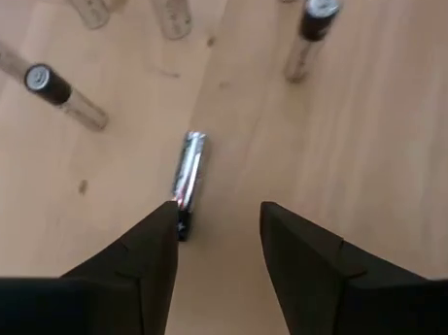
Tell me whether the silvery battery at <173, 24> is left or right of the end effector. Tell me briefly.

Left, as far as I can tell.

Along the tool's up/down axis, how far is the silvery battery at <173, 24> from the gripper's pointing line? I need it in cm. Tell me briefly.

Jog 6.5 centimeters up.

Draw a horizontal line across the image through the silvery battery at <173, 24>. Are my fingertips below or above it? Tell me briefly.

In the image, the fingertips are below the silvery battery at <173, 24>.

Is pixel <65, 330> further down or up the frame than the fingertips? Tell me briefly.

In the frame, pixel <65, 330> appears further down.

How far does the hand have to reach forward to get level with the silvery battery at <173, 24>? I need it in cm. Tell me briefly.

Roughly 4.8 centimeters ahead of the tips.

